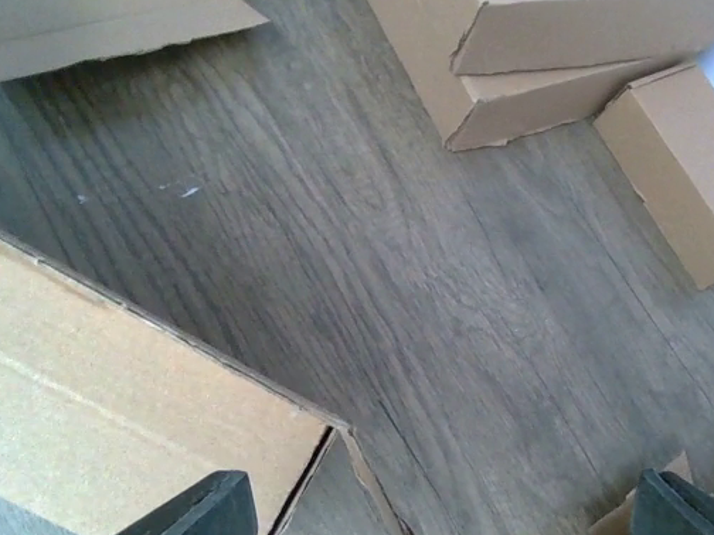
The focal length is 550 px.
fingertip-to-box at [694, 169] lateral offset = right 8.2 inches
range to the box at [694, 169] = 17.8 inches
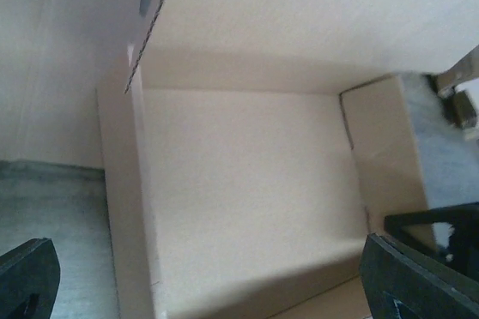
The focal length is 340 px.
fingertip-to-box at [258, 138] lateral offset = right 1.7 inches
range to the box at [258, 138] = 11.2 inches
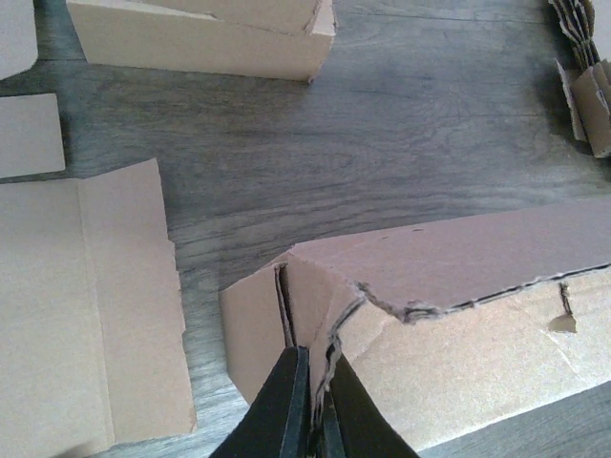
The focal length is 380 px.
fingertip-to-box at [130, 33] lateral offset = left 4.9 inches
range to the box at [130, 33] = 10.1 inches
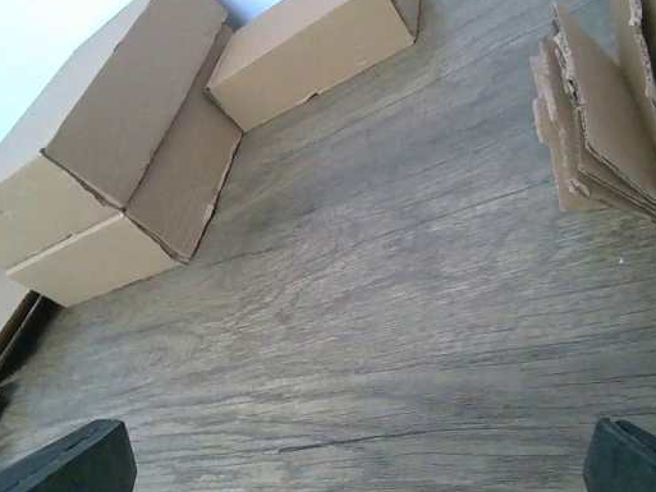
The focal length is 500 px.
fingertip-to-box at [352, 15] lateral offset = left 0.2 inches
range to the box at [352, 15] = 14.3 inches
